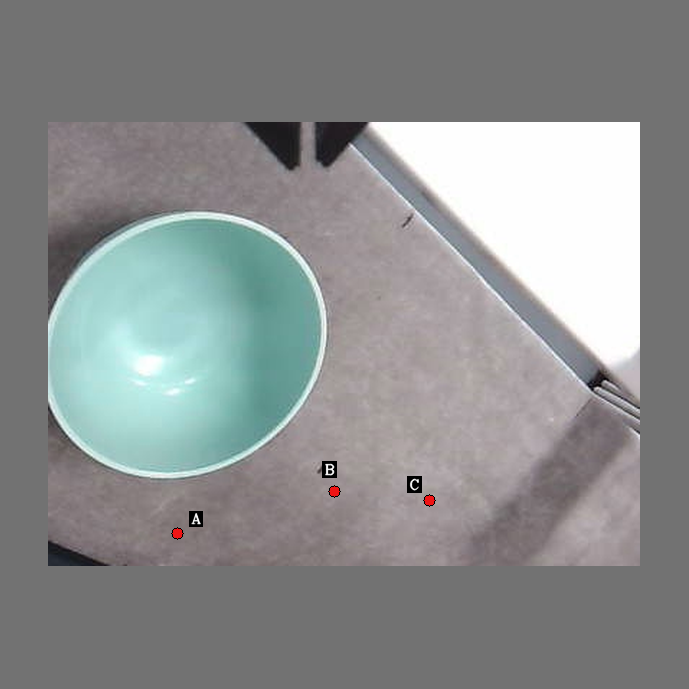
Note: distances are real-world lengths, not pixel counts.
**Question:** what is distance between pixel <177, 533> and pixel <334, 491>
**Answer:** Approximately 3.8 inches.

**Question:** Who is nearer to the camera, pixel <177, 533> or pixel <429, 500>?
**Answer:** Pixel <177, 533>, I think.

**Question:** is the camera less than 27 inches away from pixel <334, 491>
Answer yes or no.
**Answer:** Yes

